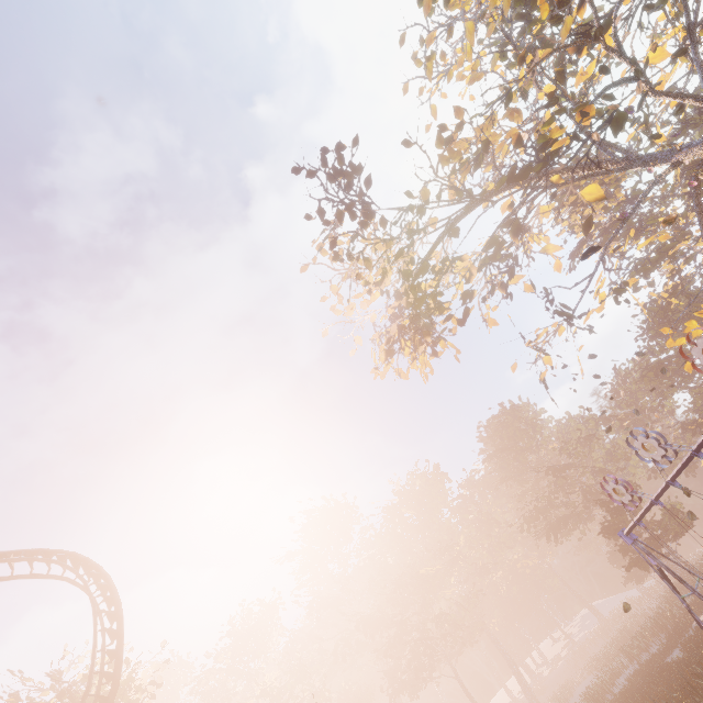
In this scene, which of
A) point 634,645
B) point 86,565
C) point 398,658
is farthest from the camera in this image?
point 398,658

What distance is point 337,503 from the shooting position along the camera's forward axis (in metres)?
68.5

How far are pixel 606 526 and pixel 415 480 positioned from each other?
142ft

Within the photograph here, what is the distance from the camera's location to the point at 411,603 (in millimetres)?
51031

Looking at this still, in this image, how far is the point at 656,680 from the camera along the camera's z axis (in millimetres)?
20141

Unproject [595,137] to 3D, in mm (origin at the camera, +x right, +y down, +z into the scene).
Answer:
(8849, -7735, 12727)

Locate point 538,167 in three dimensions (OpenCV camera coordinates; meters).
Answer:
(7.07, -6.95, 13.27)

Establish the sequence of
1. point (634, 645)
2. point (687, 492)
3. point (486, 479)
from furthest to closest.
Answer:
point (486, 479)
point (634, 645)
point (687, 492)

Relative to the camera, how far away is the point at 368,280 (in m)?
21.3

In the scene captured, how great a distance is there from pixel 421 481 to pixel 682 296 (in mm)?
49153

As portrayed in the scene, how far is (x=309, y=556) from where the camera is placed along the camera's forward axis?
62.2 meters

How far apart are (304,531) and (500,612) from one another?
141 ft

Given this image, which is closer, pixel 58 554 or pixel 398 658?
pixel 58 554

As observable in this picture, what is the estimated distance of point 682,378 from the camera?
39.2 meters

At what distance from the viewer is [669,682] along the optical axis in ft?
61.0

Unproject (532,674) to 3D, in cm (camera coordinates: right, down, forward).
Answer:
(3480, 6229, 6769)

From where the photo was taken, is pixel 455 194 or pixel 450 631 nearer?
pixel 455 194

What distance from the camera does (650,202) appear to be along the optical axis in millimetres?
39750

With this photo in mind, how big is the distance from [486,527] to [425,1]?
66.6m

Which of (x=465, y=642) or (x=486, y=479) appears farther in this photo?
(x=486, y=479)

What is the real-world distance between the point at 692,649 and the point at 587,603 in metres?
59.3

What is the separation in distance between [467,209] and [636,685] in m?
32.6

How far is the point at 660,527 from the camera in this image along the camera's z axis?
28.0 meters
